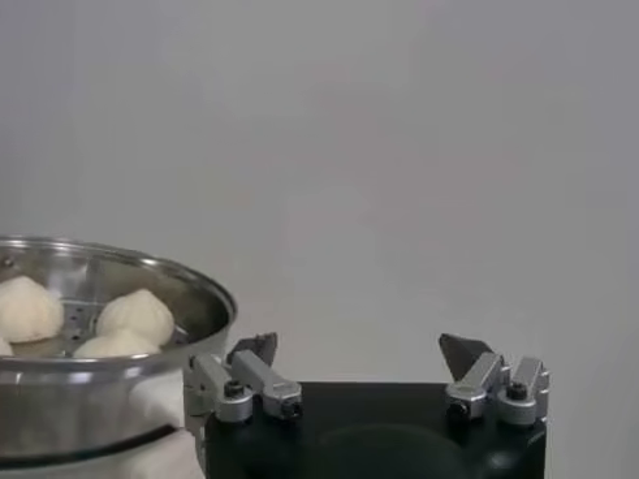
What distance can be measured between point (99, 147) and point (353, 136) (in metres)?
0.49

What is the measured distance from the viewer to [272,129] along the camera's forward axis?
0.64m

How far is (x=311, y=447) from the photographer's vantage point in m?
0.13

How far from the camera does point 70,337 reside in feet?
1.42

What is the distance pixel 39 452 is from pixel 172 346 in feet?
0.64

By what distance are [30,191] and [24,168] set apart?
5.0cm

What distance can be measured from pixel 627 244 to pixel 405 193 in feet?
0.84

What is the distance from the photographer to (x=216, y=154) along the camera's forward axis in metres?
0.69

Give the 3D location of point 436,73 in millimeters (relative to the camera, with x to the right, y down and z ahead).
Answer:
(144, -203, 524)

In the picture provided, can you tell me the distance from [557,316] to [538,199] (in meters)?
0.14

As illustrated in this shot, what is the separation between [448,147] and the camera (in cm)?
52.6

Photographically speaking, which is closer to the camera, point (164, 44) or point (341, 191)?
point (341, 191)

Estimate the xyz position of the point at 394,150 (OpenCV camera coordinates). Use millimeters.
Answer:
(98, -115, 557)

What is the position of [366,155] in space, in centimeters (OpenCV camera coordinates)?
(6.3, -11.2, 57.7)

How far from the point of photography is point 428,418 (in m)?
0.14

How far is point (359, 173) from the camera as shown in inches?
22.95

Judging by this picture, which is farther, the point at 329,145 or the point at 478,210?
the point at 329,145

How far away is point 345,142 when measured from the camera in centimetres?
58.9

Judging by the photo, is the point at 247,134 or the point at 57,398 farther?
the point at 247,134

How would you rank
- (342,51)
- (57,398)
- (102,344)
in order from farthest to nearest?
(342,51) → (102,344) → (57,398)

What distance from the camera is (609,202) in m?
0.45

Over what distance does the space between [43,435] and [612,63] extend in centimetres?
59.6

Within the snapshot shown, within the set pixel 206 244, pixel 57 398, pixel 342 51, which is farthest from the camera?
pixel 206 244
